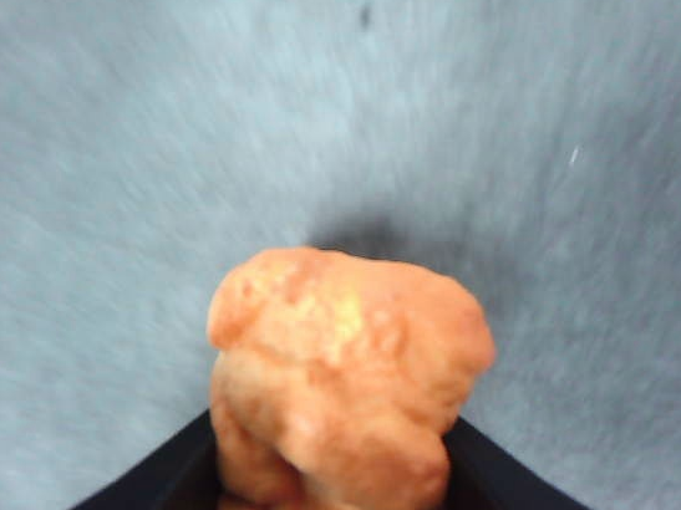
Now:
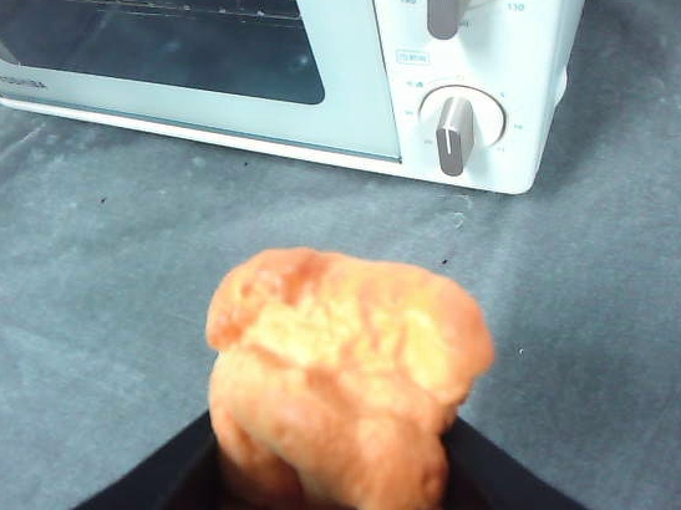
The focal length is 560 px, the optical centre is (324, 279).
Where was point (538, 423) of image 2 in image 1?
[595, 294]
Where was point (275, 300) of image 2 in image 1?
moved
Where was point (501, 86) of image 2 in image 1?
out of view
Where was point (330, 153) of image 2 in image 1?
out of view
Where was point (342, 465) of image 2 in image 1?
moved
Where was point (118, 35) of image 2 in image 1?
out of view
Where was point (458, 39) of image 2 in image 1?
out of view
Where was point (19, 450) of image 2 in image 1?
out of view
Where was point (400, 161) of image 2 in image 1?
out of view
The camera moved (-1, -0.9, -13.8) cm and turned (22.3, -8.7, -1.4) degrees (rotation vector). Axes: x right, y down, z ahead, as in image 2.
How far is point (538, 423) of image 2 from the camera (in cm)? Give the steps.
Same point in image 1: (595, 294)
Lens distortion: small
Without the rotation = (595, 294) rotated by (-22.3, 8.7, 1.4) degrees = (742, 550)
Disparity in x = 742 - 538 = 204 px
Pixels from centre = 742 - 324 = 418 px
Depth = (focal length × move right - pixels from centre × move ahead) / disparity = (560 × (-1) - 418 × (-13.8)) / 204 = (-560 - (-5768.4)) / 204 = 5208.4 / 204 = 25.5 cm
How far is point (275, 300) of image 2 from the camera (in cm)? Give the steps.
Same point in image 1: it moved, so can't triangulate
Depth ≈ 9.2 cm
